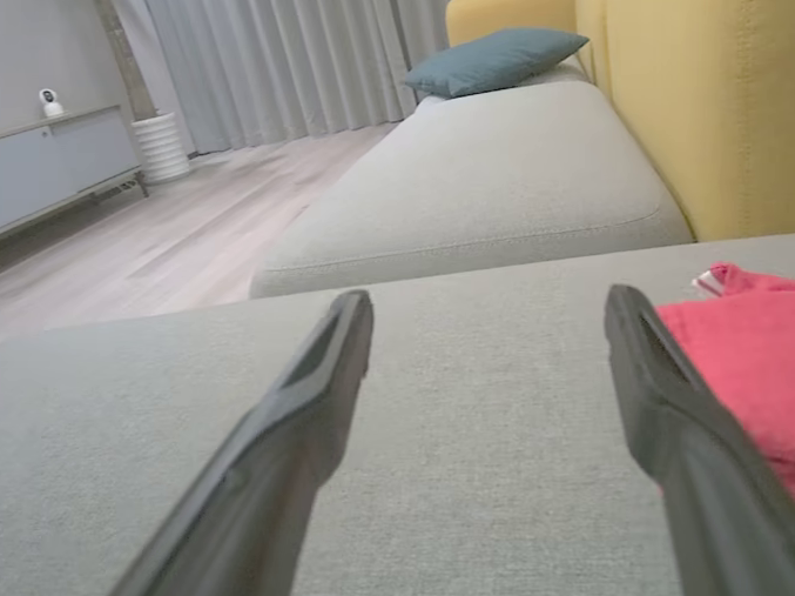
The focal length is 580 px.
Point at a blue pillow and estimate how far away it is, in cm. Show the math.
Location: (483, 65)
Opposite edges: (417, 89), (576, 34)
Size in pixels = √((576 − 417)² + (89 − 34)²) = 168 px
Actual size ≈ 53.0 cm
Depth = focal length × actual size ÷ size in pixels = 580 × 53.0 ÷ 168 = 183.0 cm
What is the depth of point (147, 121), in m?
3.245
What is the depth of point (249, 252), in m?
1.895
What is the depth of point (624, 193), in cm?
70.6
